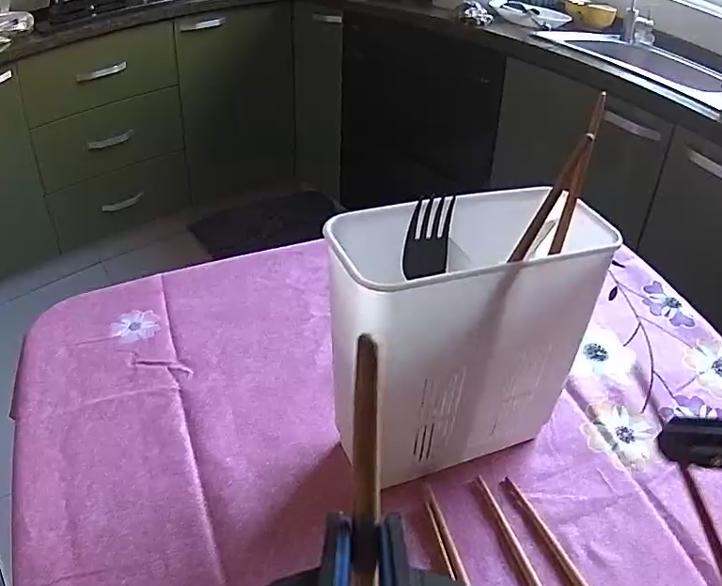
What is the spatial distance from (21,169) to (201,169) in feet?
1.984

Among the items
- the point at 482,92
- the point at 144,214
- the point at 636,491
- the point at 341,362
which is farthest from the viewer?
the point at 144,214

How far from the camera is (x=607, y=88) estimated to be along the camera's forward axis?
95.3 centimetres

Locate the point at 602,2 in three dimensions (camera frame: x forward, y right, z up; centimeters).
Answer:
(142.1, 68.0, 86.9)

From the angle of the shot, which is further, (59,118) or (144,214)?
(144,214)

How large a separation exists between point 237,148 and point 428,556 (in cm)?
178.3

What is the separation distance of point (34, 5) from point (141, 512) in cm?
198.8

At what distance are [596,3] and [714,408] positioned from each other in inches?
55.27

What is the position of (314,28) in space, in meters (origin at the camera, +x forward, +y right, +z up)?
(1.656, -0.140, 0.825)

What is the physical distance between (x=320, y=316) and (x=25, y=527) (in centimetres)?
27.4

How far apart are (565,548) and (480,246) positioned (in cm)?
18.3

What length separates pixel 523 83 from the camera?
3.678 ft

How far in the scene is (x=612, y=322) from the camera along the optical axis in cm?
47.3

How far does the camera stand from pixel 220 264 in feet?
1.721

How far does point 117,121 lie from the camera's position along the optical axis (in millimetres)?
1586

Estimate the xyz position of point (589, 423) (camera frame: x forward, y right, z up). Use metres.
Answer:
(0.381, 0.163, -0.088)

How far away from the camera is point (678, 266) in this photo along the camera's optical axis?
952 millimetres

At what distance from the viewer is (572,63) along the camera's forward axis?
1000mm

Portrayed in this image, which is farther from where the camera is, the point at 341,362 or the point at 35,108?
the point at 35,108

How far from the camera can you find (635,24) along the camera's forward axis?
1258 mm

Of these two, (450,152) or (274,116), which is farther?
(274,116)

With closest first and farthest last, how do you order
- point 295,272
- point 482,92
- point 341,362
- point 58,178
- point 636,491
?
point 341,362, point 636,491, point 295,272, point 482,92, point 58,178

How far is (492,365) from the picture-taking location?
292 mm
